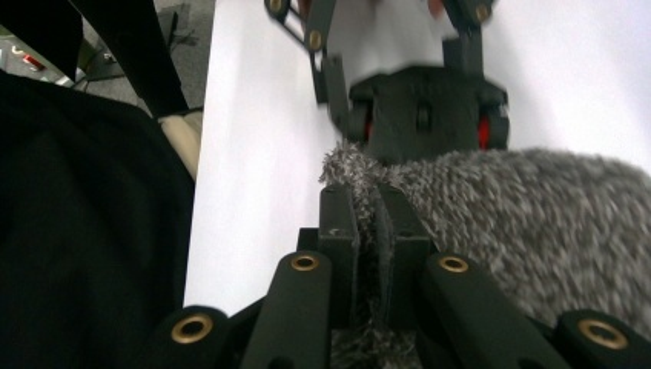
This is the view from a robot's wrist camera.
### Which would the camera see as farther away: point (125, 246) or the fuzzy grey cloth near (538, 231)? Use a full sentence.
Between point (125, 246) and the fuzzy grey cloth near (538, 231), the one lying at greater depth is point (125, 246).

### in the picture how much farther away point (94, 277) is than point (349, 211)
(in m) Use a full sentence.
The camera's distance to point (94, 277) is greater than its distance to point (349, 211) by 0.132 m.

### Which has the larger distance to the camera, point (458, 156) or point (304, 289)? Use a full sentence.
For point (458, 156) versus point (304, 289), the deeper object is point (458, 156).

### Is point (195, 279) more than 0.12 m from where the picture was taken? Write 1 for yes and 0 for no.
1

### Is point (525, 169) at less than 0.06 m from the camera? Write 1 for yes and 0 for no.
0

